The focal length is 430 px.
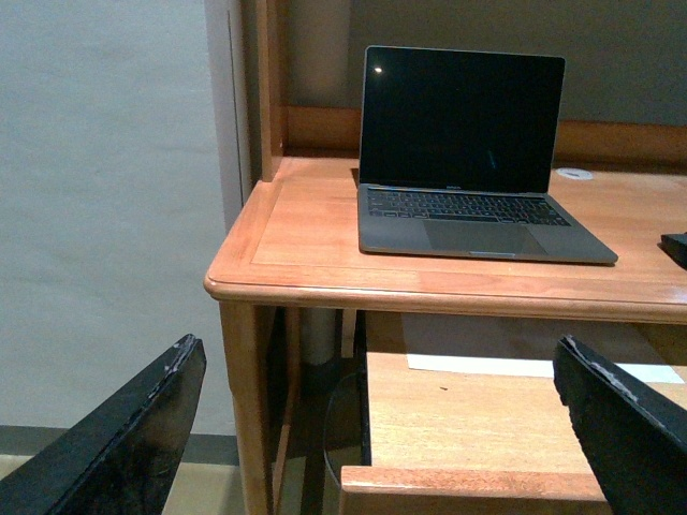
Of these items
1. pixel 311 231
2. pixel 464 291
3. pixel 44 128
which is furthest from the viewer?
pixel 44 128

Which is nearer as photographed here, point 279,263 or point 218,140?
point 279,263

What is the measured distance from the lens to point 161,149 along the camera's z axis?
2.125ft

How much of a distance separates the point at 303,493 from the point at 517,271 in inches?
26.61

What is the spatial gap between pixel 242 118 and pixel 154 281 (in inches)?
12.89

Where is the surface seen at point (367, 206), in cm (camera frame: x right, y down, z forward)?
(3.2, -7.5, 56.5)

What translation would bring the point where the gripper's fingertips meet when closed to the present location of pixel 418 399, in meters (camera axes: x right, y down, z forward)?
(0.059, 0.101, 0.283)

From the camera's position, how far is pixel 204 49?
581 mm

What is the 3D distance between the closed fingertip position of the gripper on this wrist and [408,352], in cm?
35.1

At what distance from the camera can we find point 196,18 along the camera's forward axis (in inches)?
22.16

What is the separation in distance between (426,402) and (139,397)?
0.341 meters

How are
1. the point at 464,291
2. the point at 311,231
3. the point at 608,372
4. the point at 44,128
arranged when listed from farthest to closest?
the point at 44,128
the point at 311,231
the point at 464,291
the point at 608,372

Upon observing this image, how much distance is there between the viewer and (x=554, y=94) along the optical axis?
24.09 inches

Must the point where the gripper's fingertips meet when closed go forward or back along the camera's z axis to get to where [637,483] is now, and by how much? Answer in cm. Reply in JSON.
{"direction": "back", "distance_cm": 2.5}

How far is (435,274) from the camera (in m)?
0.435

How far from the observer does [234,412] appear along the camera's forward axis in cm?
52.1

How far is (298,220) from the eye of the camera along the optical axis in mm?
536

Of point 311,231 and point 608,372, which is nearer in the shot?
point 608,372

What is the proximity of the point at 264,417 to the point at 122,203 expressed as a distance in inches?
16.29

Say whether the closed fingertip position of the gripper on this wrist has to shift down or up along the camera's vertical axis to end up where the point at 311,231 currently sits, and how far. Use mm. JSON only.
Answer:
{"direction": "up", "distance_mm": 60}

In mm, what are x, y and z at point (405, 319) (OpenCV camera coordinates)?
(71, 63, 489)

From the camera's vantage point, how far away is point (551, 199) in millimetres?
617

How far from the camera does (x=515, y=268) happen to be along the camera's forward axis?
45.0cm

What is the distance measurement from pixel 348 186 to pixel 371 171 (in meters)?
0.042

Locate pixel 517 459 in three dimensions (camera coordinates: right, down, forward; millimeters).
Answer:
(138, 155, 336)

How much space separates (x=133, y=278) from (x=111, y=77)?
0.335m
